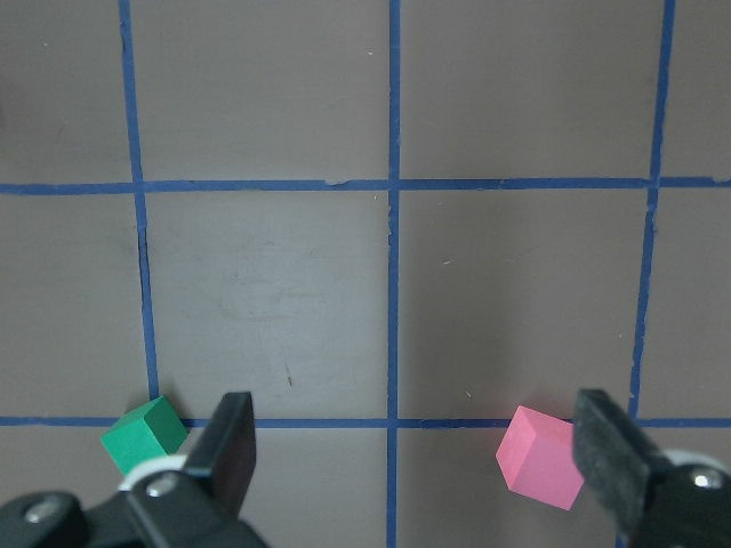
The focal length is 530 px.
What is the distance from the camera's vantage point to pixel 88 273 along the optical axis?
512 mm

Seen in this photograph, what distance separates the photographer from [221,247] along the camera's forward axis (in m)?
0.507

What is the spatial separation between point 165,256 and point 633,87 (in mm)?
458

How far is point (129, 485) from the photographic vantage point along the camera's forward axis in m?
0.101

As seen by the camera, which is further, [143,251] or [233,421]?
[143,251]

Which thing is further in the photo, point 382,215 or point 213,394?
point 213,394

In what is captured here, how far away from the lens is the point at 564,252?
0.503 meters

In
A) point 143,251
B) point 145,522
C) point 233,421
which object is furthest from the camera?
point 143,251

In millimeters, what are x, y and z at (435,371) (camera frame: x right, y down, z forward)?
(60, 98, 526)

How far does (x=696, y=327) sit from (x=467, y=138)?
28.7cm

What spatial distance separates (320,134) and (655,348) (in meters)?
0.381

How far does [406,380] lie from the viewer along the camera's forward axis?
0.528 m

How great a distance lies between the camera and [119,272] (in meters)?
0.512

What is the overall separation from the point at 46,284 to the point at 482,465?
18.34 inches

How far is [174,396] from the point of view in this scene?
1.751 ft

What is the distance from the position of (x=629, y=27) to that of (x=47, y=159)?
0.540m

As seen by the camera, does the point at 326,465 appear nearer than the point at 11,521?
No

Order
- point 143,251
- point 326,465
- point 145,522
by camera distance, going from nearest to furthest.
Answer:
1. point 145,522
2. point 143,251
3. point 326,465

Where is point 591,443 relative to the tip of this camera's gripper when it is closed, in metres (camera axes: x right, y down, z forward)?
(0.042, 0.004, -0.027)

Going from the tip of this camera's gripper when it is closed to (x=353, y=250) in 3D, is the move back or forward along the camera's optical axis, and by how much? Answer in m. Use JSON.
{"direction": "forward", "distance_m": 0.347}

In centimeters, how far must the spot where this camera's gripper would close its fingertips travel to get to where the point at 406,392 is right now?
38.0

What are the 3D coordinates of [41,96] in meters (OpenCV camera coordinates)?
(-0.303, -0.160, 0.484)

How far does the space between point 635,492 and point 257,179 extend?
438 millimetres

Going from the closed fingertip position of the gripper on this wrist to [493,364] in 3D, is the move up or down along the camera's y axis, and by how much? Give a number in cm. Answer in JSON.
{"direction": "down", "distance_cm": 5.2}

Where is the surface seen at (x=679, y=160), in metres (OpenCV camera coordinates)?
(0.278, -0.102, 0.487)

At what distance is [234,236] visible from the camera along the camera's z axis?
50.5cm

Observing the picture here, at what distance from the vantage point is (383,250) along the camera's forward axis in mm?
505
